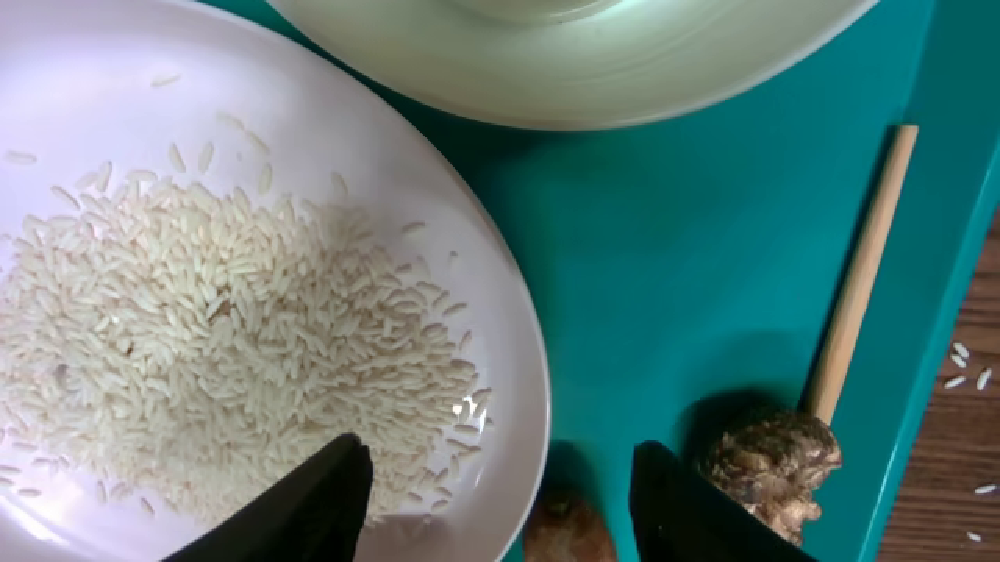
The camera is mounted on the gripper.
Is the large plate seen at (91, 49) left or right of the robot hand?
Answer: left
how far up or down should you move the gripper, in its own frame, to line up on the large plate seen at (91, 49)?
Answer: up by 70 mm
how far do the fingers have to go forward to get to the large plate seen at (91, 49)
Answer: 42 mm
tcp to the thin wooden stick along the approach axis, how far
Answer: 50 mm
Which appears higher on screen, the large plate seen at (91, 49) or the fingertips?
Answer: the large plate seen at (91, 49)
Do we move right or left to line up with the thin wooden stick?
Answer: right
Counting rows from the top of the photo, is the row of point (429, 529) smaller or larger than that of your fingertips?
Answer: larger
